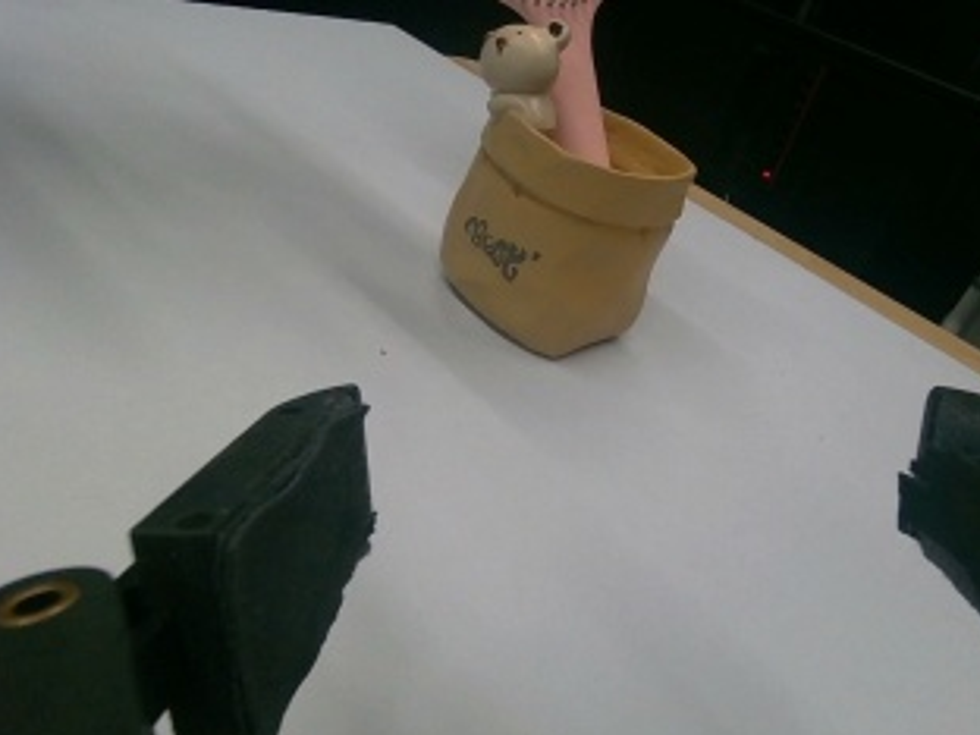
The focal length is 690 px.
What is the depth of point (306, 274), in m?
0.26
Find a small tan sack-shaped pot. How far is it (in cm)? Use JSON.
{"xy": [560, 224], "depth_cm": 23.1}
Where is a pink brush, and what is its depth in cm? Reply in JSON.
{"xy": [579, 133], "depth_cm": 25.0}
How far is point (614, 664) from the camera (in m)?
0.16
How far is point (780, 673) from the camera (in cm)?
17.6
